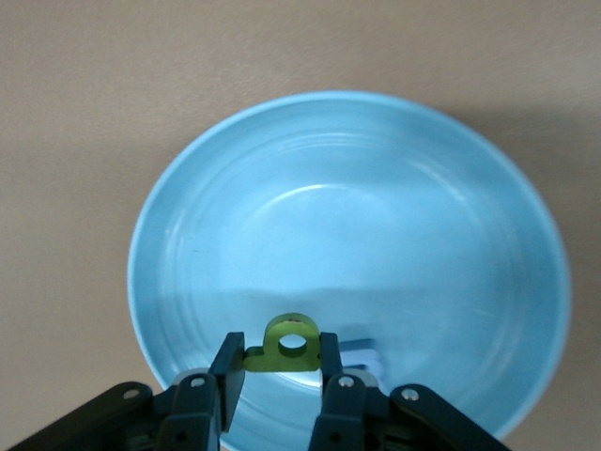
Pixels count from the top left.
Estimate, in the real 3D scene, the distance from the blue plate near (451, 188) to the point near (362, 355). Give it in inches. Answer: 3.7
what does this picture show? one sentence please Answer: a black gripper holds a green piece with a hole in it above a light blue plate on a tan surface.
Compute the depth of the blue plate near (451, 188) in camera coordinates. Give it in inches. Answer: 6.3
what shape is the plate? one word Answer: round
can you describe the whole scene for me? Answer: a black robot gripper is holding a small green piece with a round hole in it over a light blue plate. the plate sits on a plain tan surface, and there's a pale blue object partly hidden behind the gripper.
